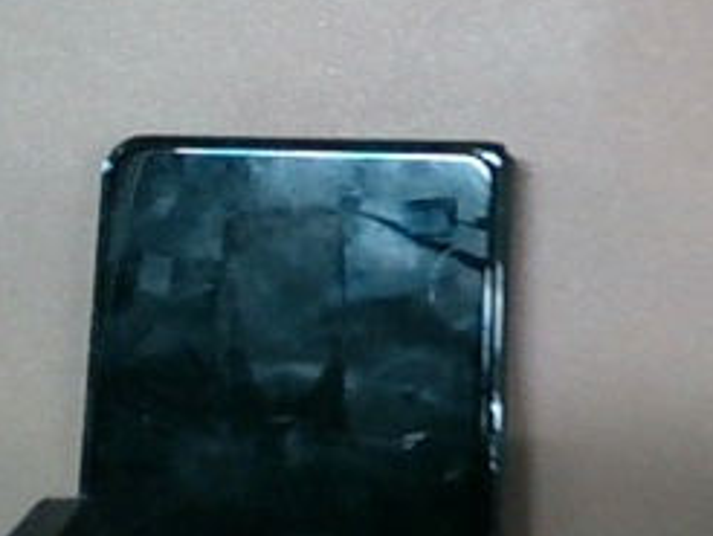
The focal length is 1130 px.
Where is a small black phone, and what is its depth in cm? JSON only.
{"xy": [294, 389], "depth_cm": 18.8}
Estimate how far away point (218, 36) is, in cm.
20.5
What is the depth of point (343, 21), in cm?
20.3
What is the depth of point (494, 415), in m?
0.186
